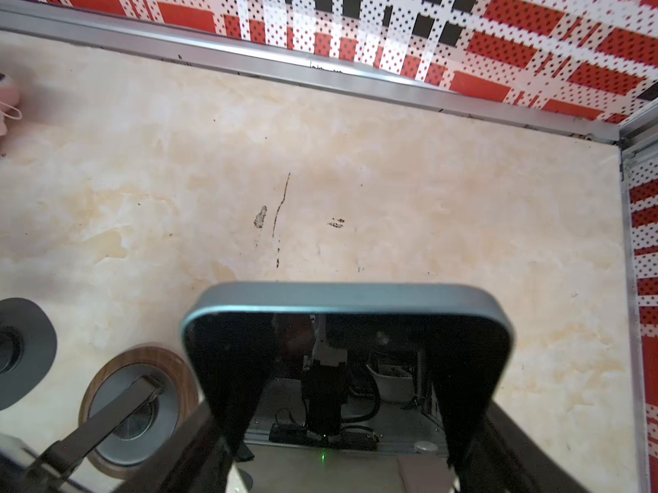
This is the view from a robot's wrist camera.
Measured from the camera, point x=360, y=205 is 11.0 inches away.
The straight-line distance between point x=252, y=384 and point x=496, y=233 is 11.1 inches.
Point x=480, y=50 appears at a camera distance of 11.3 inches.
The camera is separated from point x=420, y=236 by 10.8 inches.
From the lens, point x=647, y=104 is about 11.2 inches away.
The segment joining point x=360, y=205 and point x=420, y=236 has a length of 2.6 inches.
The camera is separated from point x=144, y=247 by 10.8 inches.
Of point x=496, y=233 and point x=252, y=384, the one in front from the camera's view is point x=252, y=384.
